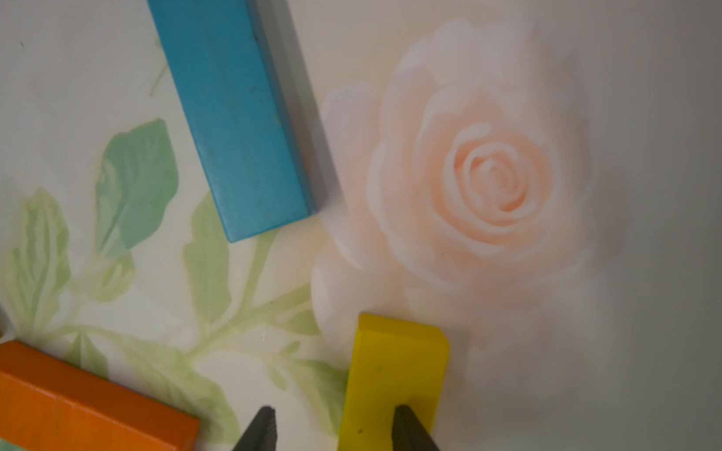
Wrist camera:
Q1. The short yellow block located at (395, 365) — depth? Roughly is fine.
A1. 10 centimeters.

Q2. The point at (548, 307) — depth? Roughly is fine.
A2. 11 centimeters.

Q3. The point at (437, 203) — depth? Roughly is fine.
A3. 11 centimeters.

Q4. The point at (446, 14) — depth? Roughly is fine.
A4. 10 centimeters.

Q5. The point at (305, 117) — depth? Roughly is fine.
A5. 10 centimeters.

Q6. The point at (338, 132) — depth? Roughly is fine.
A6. 10 centimeters.

